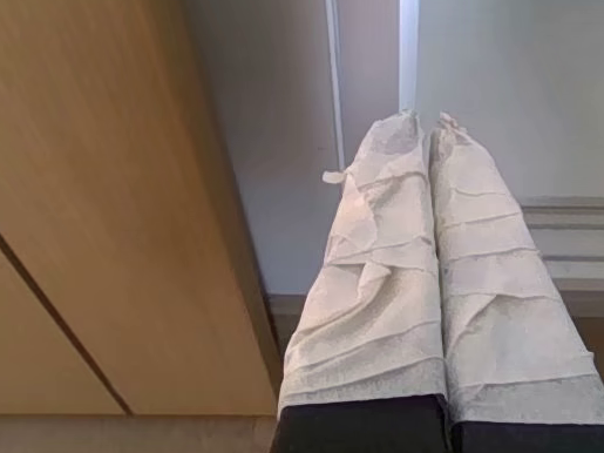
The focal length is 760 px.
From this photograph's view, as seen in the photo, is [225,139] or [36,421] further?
[36,421]

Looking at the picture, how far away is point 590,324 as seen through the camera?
0.831m

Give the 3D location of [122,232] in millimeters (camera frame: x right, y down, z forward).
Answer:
(-117, 4, 514)

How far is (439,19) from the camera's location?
3.353 feet

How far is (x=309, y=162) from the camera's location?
61.7cm

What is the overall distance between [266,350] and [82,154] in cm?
30.6

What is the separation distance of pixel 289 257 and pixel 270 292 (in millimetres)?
78

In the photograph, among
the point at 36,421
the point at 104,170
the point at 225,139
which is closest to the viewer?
the point at 104,170

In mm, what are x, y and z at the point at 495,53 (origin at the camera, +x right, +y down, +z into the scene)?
(254, -225, 974)

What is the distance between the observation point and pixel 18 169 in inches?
18.14

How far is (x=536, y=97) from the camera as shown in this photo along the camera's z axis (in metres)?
0.925

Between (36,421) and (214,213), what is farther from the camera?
(36,421)

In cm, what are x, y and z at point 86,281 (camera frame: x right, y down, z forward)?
(-15.7, 3.9, 57.6)

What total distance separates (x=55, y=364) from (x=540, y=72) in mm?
659

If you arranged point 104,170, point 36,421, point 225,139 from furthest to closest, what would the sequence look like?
point 36,421 → point 225,139 → point 104,170

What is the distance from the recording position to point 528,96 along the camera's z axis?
0.929 m

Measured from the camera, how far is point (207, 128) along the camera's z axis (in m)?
0.460

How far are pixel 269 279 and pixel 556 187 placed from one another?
34.3cm

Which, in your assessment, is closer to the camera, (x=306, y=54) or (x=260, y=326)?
(x=306, y=54)

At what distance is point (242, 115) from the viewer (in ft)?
1.886

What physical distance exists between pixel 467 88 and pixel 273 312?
377 millimetres

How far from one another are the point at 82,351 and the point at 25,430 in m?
0.206

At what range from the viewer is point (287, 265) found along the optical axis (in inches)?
29.60
